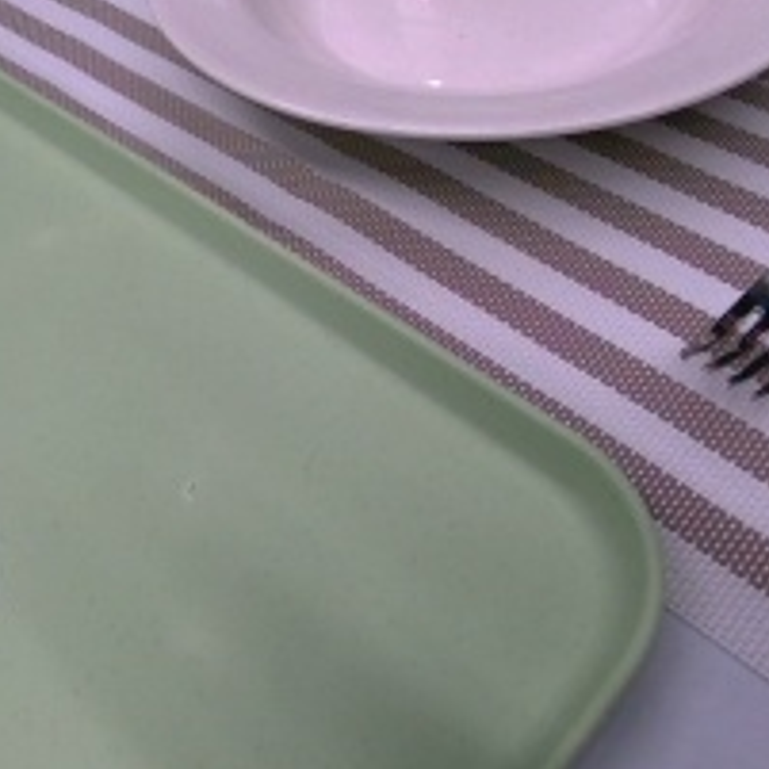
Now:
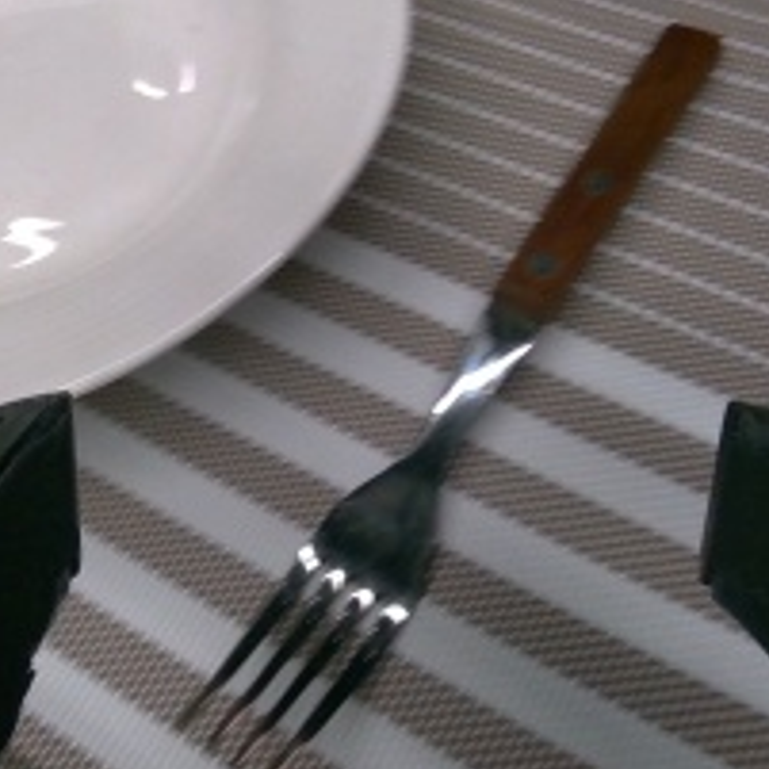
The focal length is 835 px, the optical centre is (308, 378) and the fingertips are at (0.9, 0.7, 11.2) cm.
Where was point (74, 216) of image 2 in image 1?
[532, 64]
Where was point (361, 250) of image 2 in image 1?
out of view
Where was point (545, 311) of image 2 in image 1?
out of view
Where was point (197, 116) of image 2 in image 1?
[636, 24]
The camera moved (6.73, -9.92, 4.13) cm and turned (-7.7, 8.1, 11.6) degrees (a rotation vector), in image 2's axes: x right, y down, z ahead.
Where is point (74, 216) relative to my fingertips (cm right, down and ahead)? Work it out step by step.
Match in image 1: (532, 64)
Lens distortion: small
Without the rotation = (532, 64) rotated by (7.7, -8.1, -11.6) degrees = (339, -91)
Parallax in y = -91 - 216 = -307 px
Pixels from centre = -91 - 378 = -469 px
Depth = (focal length * move down - pixels from centre * move ahead) / parallax = (835 * (-9.92) - (-469) * 4.13) / (-307) = (-8283.2 - (-1936.97)) / (-307) = -6346.23 / (-307) = 20.7 cm
Right of the camera = (x - centre x) * depth / focal length = (74 - 308) * 20.7 / 835 = -5.8 cm
Down from the camera = (y - centre y) * depth / focal length = (216 - 378) * 20.7 / 835 = -4.0 cm
Offset = (right, down, depth) - fingertips = (-5.8, -4.0, 20.7) - (0.9, 0.7, 11.2) = (-6.7, -4.7, 9.5) cm
Would the fingertips close on that exact spot? no
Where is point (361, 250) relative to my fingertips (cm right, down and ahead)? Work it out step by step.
Match in image 1: out of view, so can't triangulate
Estimated depth ≈ 20.0 cm
Right of the camera = (x - centre x) * depth / focal length = (361 - 308) * 20.0 / 835 = 1.3 cm
Down from the camera = (y - centre y) * depth / focal length = (250 - 378) * 20.0 / 835 = -3.1 cm
Offset = (right, down, depth) - fingertips = (1.3, -3.1, 20.0) - (0.9, 0.7, 11.2) = (0.4, -3.8, 8.8) cm
Would the fingertips close on that exact spot? no
